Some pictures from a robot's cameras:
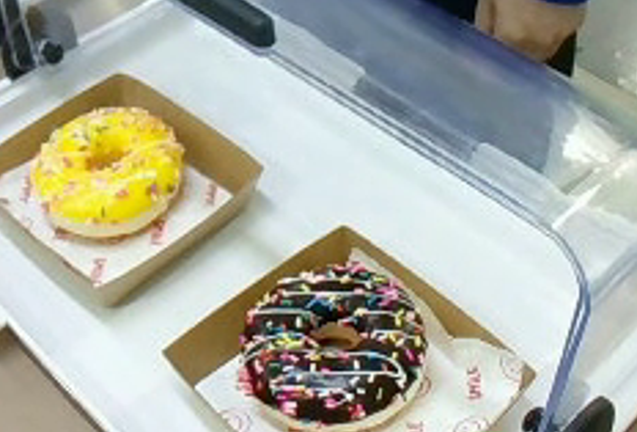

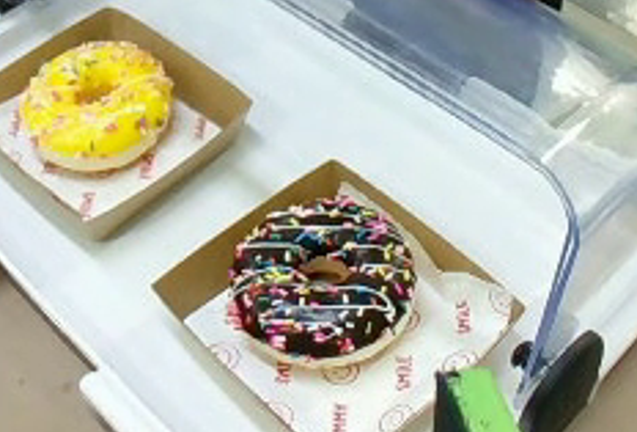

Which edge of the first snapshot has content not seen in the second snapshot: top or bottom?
top
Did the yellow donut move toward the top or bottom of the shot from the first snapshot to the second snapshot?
top
